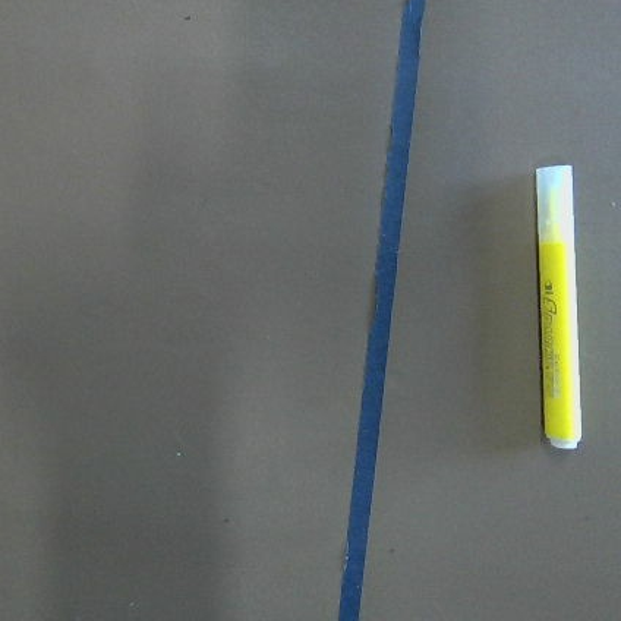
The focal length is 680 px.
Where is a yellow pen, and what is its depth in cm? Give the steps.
Position in the image: (558, 305)
Edge pixels: (553, 166), (562, 448)
Apparent size = √((562 - 553)² + (448 - 166)²) = 282 px
Physical size ≈ 13.3 cm
Depth = focal length × physical size / apparent size = 680 × 13.3 / 282 = 32.1 cm
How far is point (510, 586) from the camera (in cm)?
33.1
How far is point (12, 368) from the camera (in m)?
0.349
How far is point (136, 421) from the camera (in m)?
0.345
